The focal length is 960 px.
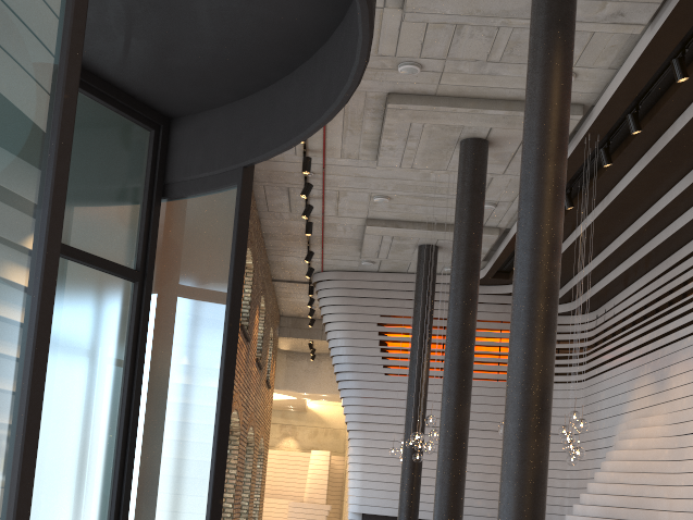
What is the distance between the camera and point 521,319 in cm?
802

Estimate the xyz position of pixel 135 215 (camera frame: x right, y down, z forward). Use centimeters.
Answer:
(-86, -18, 391)

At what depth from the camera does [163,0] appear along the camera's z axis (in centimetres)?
314

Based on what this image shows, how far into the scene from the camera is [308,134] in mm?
3407

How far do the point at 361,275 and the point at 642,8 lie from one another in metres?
12.1

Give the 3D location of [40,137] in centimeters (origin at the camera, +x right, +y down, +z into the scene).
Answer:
(-45, -18, 143)

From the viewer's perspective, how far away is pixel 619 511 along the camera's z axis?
14441 mm

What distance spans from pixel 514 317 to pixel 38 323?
699 cm

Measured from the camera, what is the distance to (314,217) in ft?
57.4

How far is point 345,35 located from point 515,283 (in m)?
5.32

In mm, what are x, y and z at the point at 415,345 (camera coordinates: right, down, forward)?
(1259, 1576, 17808)

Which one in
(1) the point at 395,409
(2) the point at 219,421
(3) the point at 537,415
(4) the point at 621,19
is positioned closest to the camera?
(2) the point at 219,421

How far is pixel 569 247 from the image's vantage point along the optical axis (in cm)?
1691

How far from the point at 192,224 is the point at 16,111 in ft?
8.35

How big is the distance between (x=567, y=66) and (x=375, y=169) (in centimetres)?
647

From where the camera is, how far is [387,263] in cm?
2045

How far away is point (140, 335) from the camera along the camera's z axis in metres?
3.84

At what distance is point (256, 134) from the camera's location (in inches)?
147

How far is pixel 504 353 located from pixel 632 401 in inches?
178

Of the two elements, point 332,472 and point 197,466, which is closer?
point 197,466

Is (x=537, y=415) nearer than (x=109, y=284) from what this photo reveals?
No

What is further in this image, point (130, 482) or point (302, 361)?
point (302, 361)

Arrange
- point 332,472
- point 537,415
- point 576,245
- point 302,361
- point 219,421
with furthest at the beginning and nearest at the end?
point 332,472 → point 302,361 → point 576,245 → point 537,415 → point 219,421
